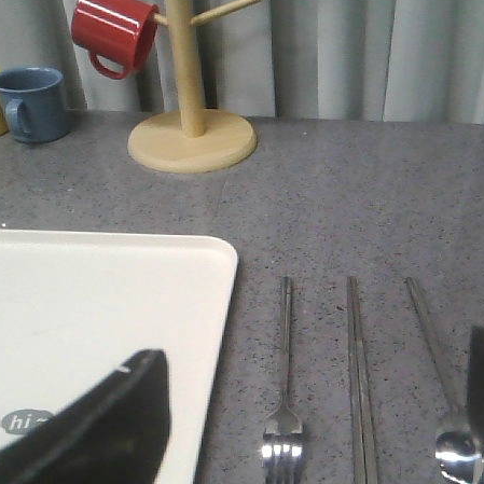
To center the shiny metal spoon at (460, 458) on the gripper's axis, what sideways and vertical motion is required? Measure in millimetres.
Aligning the claw with the shiny metal spoon at (460, 458) in the gripper's frame takes 85 mm to the right and 167 mm down.

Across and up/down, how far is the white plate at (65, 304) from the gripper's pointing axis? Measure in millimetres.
The sideways and vertical offset from the gripper's axis to the white plate at (65, 304) is 197 mm to the left and 122 mm down.

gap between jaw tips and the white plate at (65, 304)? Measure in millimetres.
The distance separating the white plate at (65, 304) from the fingertips is 357 mm.

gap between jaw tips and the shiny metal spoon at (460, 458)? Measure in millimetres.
The distance separating the shiny metal spoon at (460, 458) from the fingertips is 246 mm.

